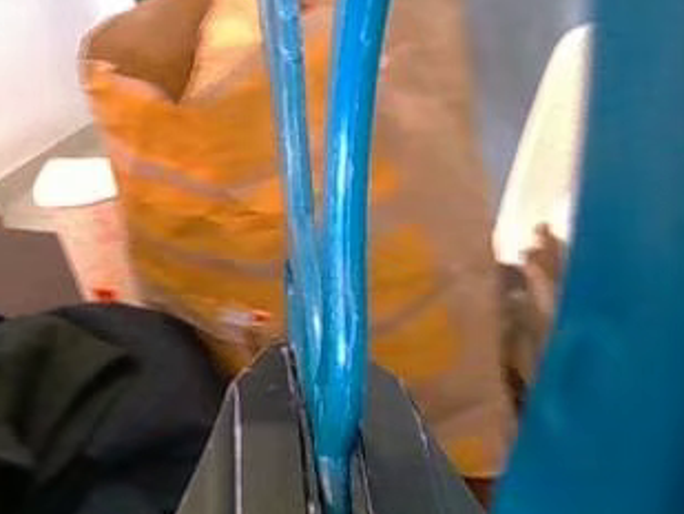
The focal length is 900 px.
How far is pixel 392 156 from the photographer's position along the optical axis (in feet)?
1.244

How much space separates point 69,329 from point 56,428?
0.198ft

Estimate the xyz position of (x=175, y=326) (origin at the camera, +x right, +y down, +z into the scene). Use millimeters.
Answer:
(-79, 33, 415)

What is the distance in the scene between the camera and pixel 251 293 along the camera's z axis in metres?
0.389

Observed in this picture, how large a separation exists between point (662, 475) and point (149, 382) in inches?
12.88

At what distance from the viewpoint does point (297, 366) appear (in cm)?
9.1

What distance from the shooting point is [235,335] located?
408 mm

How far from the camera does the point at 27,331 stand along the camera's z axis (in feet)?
1.253

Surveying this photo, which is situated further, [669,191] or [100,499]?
[100,499]

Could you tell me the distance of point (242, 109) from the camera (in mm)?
344

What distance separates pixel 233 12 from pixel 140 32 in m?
0.049

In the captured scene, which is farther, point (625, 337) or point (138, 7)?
point (138, 7)

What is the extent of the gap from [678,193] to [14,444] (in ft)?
1.021

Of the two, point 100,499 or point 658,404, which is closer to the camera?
point 658,404

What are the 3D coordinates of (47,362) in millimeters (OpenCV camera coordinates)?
(-126, 45, 370)

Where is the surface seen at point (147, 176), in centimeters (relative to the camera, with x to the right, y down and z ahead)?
(-8.2, -3.4, 36.9)

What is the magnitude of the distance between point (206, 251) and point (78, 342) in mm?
70

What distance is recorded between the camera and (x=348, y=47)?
0.084 m

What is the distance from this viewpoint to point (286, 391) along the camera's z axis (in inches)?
3.51

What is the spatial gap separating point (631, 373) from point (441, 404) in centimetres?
37.4

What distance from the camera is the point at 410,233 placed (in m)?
0.388
